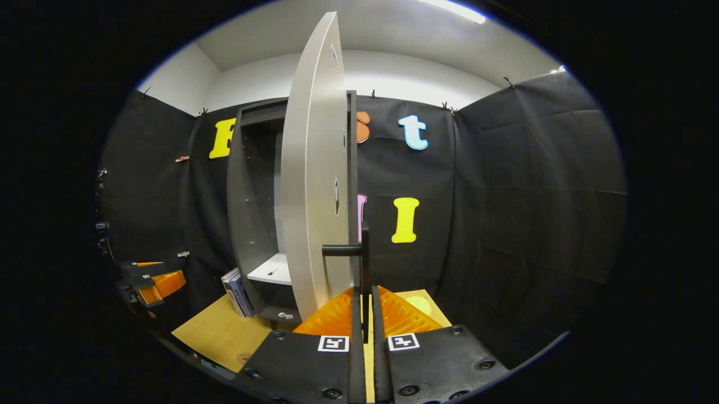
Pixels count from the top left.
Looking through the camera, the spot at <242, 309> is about 55 centimetres away.
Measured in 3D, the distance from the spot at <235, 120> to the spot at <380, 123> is 93 centimetres.
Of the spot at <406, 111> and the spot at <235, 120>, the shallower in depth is the spot at <235, 120>.
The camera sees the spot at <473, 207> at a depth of 92 centimetres.
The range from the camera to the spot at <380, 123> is 101 centimetres.
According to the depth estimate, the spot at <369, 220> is 104 centimetres from the camera.
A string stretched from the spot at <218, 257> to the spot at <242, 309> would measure 44 centimetres.
